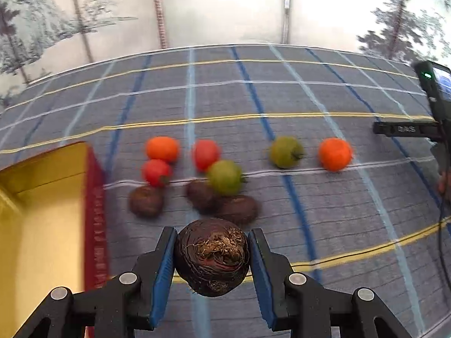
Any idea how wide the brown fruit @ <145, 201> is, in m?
0.035 metres.

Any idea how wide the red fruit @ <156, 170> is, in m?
0.030 metres.

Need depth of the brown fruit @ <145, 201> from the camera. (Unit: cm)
21.2 centimetres.

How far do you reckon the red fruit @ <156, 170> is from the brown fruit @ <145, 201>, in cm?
3.5 centimetres.

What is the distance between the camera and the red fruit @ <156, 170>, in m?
0.230 metres.

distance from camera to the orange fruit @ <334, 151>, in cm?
22.8 centimetres.

